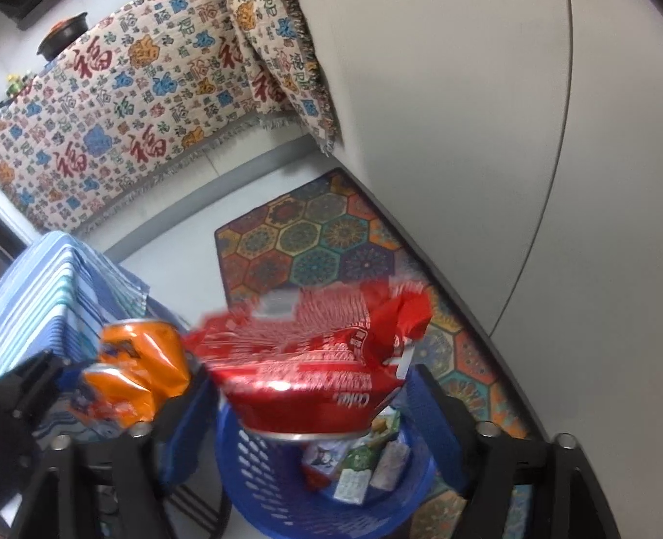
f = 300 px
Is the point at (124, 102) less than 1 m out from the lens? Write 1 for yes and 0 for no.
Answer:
1
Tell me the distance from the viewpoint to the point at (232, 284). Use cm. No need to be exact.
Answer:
78 cm
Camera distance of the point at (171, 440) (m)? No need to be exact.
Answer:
0.06 m
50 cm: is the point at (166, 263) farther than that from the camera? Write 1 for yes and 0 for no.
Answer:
1
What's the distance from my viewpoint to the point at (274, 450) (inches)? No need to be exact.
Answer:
15 in
